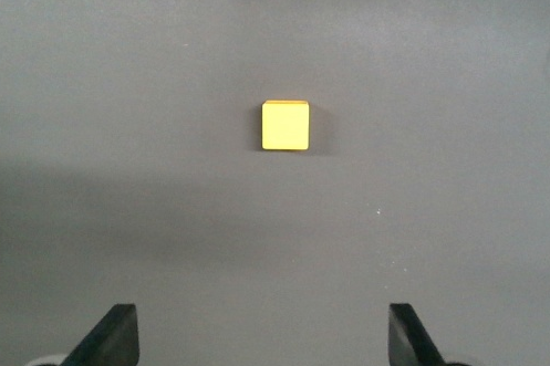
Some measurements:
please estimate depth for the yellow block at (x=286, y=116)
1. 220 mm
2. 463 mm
2

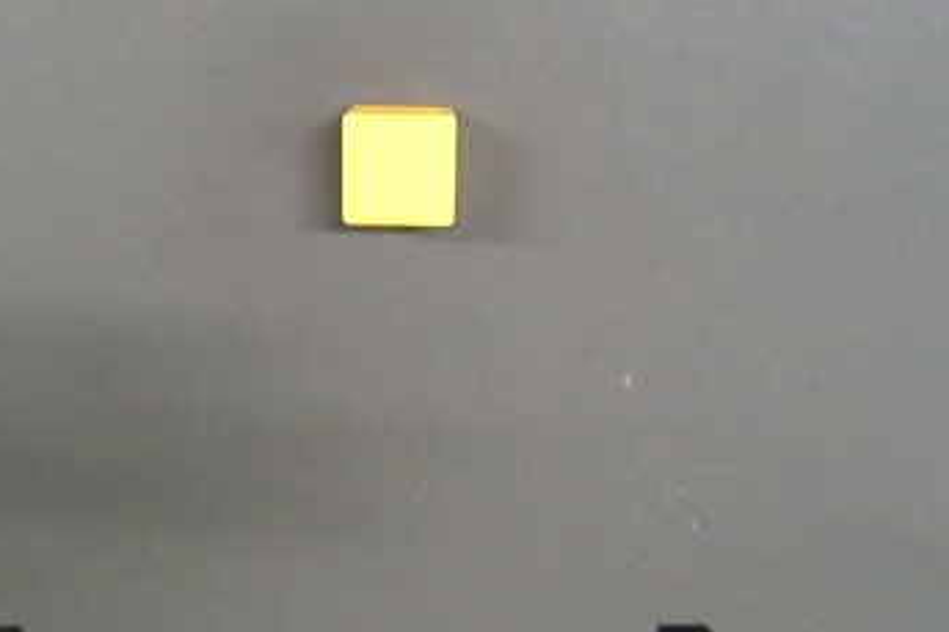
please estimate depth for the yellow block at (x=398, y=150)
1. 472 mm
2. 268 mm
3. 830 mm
1

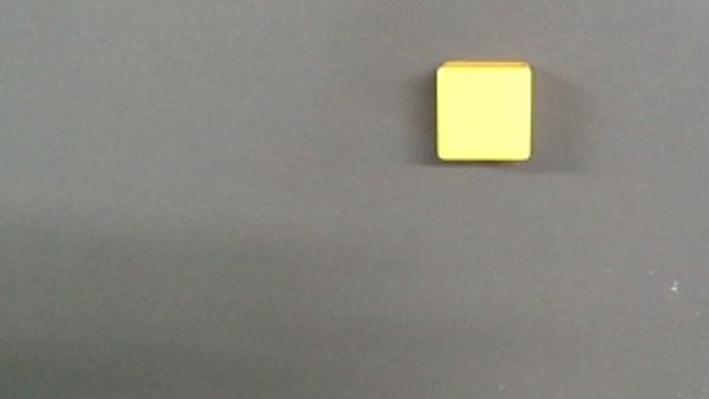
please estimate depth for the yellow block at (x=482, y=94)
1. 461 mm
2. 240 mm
1

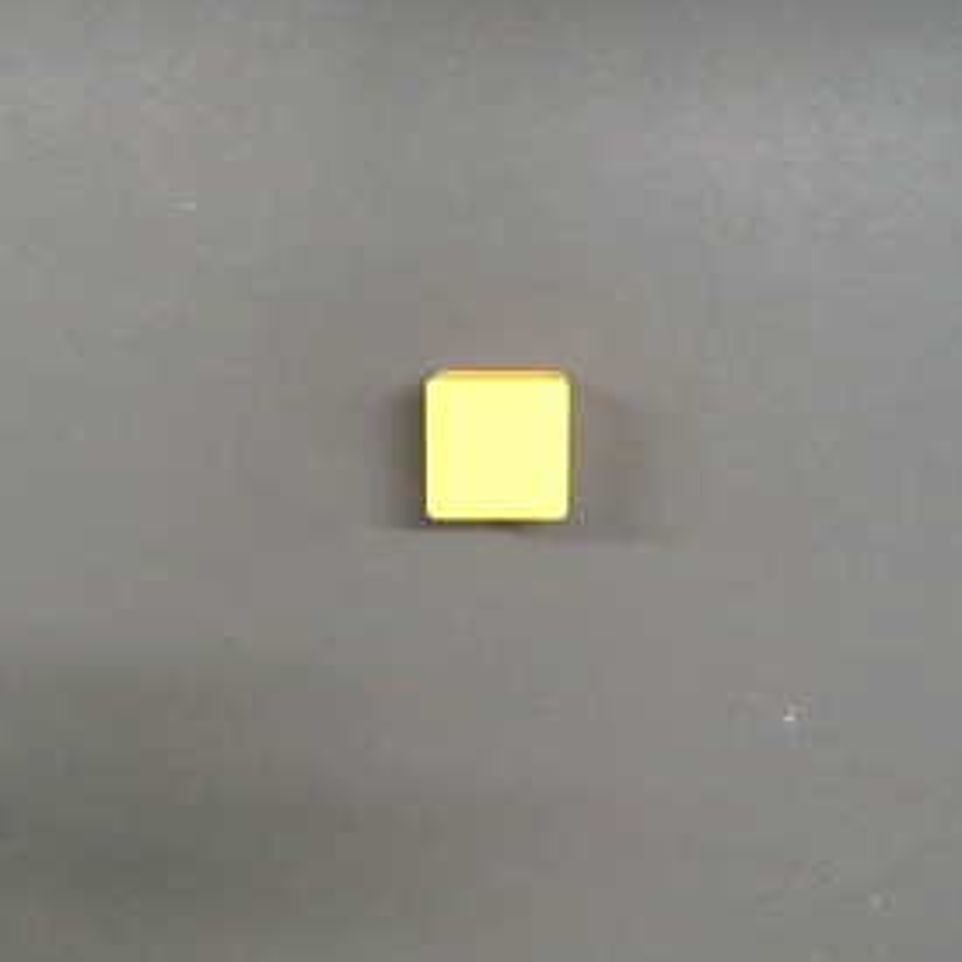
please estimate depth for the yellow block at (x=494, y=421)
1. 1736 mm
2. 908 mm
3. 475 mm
3

